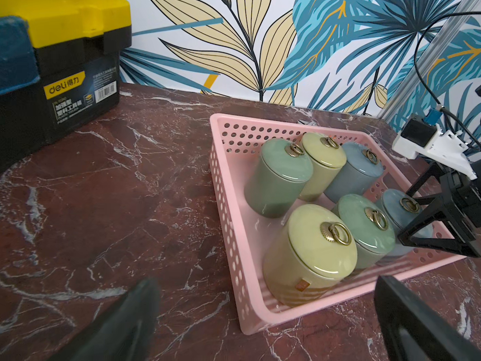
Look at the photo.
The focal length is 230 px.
> Would a depth camera at this viewpoint give the blue-grey tea canister at <396, 204> a greater depth reading than the yellow-green canister at <310, 258>?
(A) no (B) yes
(B)
> To pass between the blue-grey tea canister at <396, 204> and the yellow-green canister at <310, 258> without going around either, which side of the yellow-green canister at <310, 258> should the fingers skim past, left or right?
(A) right (B) left
(A)
> To put a marker next to the blue-grey tea canister at <396, 204> on the side nearest the yellow-green canister at <310, 258>, should it go on the right or left of the blue-grey tea canister at <396, 204> in the photo?
(A) right (B) left
(B)
